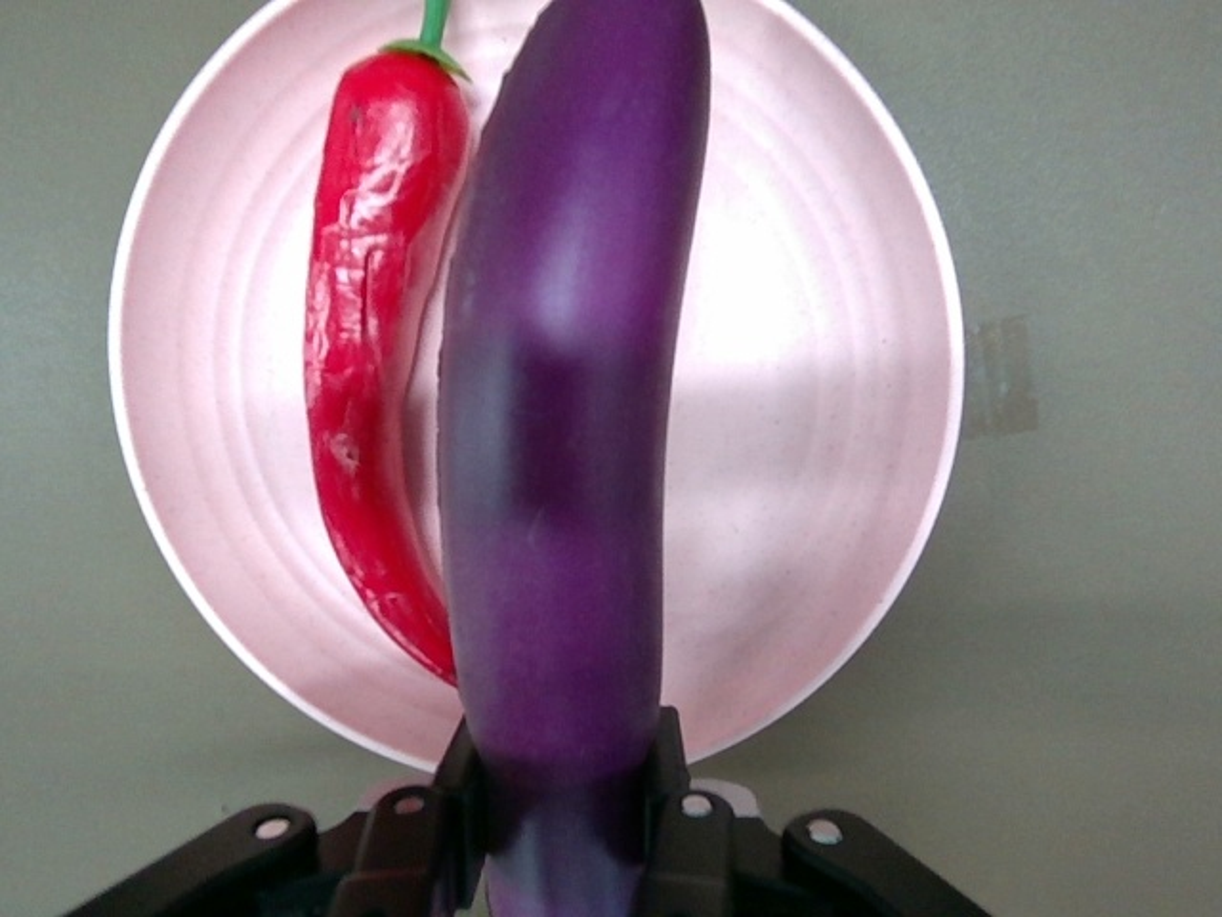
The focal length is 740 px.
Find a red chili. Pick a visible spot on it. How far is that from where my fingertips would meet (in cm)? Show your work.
Where the fingertips would meet: at (570, 746), depth ≈ 16.4 cm
Red chili: at (373, 381), depth ≈ 17.8 cm
Ahead = object depth - fingertip depth = 17.8 - 16.4 = 1.4 cm
Right of the fingertips ≈ -4.8 cm
Down from the fingertips ≈ -8.3 cm
Distance = sqrt(ahead^2 + right^2 + down^2) = sqrt(1.4^2 + (-4.8)^2 + (-8.3)^2) = 9.7 cm
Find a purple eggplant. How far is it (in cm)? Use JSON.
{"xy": [573, 381], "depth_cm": 9.0}
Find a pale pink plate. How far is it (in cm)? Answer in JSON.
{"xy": [800, 421], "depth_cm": 18.3}
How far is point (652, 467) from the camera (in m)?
0.10
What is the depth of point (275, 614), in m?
0.19
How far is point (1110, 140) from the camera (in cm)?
17.2
